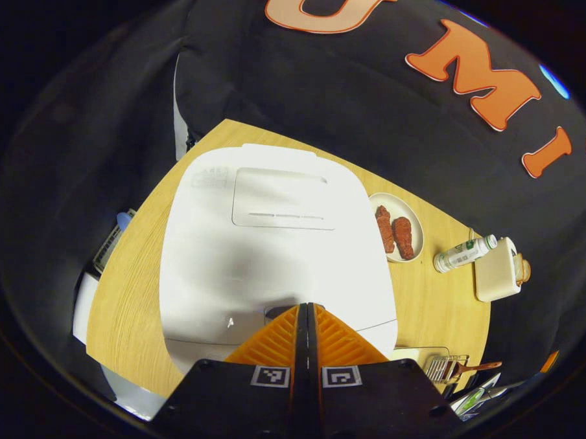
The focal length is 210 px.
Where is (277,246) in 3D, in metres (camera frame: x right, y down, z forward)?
(-0.015, 0.029, 0.194)

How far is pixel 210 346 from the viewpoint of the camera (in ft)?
0.431

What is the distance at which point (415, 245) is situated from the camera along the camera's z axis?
45.0 cm

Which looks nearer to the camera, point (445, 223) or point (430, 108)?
point (430, 108)

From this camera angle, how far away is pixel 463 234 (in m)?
0.565

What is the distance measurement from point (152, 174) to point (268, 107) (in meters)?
0.690

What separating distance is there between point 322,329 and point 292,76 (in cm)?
62.6

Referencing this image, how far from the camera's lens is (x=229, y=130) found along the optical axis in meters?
0.535

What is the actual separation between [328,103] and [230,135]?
0.287 metres

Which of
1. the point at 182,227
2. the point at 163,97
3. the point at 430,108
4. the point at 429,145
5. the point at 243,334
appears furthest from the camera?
the point at 163,97

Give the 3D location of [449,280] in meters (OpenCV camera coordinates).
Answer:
(0.443, 0.195, 0.441)

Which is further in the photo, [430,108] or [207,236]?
[430,108]

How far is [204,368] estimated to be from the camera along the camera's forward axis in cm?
6.3

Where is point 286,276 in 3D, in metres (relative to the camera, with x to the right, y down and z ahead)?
(-0.007, 0.058, 0.181)

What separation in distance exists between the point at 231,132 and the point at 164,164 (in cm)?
61.3

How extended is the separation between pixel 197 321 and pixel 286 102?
62.5 centimetres

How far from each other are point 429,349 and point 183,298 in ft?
1.785

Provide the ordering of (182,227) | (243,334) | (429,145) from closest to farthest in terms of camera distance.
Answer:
1. (243,334)
2. (182,227)
3. (429,145)

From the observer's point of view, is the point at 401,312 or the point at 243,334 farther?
the point at 401,312

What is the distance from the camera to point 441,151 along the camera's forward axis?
0.446 m

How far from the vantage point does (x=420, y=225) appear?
477 mm

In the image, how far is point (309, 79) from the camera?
1.422 feet

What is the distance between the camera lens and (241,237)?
18.9 centimetres
